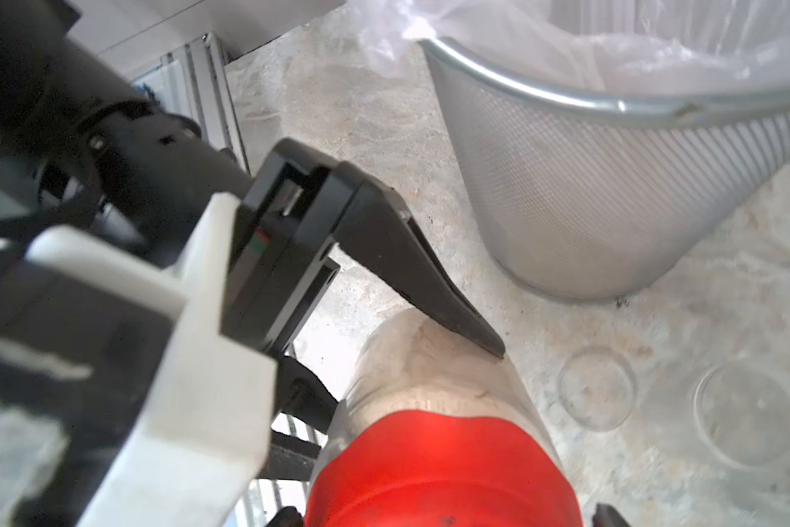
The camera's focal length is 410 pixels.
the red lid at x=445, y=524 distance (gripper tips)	24 millimeters
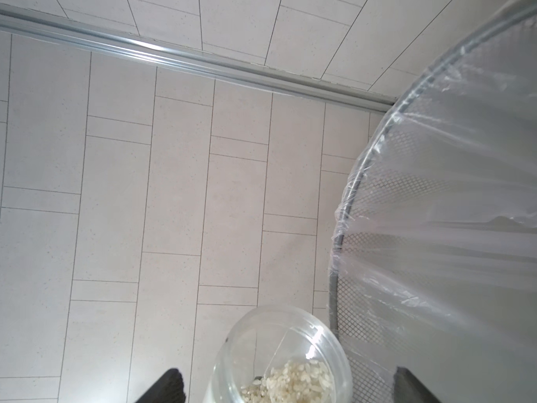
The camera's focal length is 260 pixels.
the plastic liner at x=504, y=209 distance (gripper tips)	221 millimeters
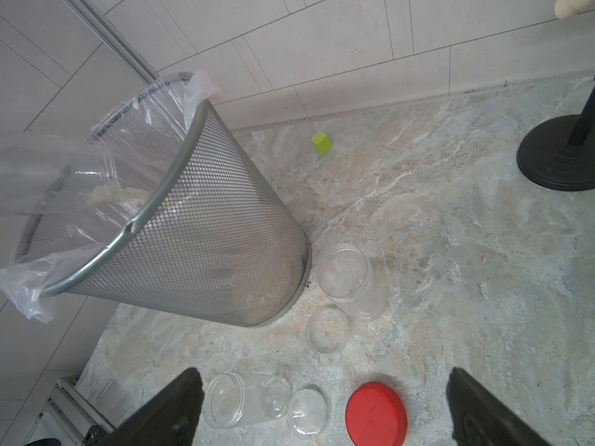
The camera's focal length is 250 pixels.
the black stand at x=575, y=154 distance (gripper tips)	438 millimeters
